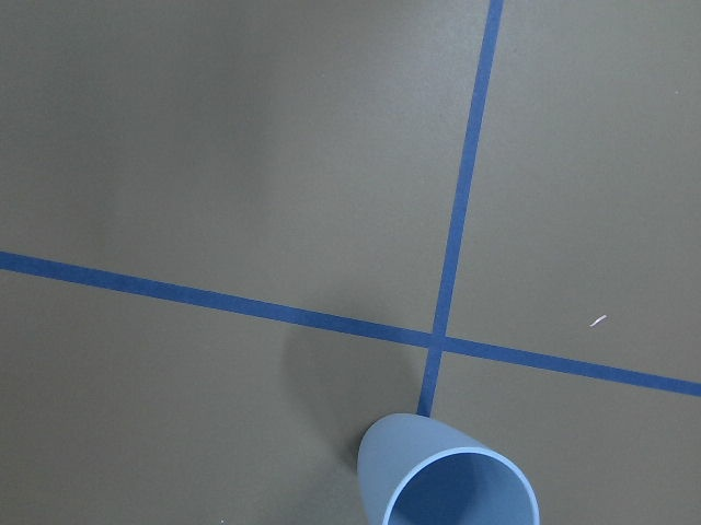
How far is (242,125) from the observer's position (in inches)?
12.55

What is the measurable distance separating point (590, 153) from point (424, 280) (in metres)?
0.157

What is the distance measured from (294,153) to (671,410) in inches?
13.23

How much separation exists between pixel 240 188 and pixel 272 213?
2.5 cm

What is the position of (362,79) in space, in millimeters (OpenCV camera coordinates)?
(7, -122, 335)

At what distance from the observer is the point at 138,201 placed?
1.004 feet

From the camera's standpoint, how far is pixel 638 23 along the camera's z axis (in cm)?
37.8

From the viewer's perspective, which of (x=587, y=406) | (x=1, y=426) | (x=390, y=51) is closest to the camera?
(x=1, y=426)

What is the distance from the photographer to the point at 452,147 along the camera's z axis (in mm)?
347

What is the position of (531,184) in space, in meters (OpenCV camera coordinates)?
(0.127, -0.057, 0.359)

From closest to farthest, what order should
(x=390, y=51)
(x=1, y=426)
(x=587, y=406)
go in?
(x=1, y=426), (x=390, y=51), (x=587, y=406)

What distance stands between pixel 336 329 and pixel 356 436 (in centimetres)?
7.1

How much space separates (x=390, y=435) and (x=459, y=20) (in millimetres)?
277

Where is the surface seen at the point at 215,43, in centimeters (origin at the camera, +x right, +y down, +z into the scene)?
(-8.4, -13.8, 31.6)

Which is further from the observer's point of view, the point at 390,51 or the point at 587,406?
the point at 587,406

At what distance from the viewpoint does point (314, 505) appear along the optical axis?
1.070ft

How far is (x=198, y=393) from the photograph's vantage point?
1.024 ft

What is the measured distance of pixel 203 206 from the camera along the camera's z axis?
1.029 ft

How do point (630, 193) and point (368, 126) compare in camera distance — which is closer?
point (368, 126)

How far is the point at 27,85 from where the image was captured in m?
0.294

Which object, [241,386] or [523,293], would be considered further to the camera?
[523,293]

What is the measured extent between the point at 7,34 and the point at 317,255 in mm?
221

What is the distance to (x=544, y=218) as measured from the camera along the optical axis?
0.361 metres
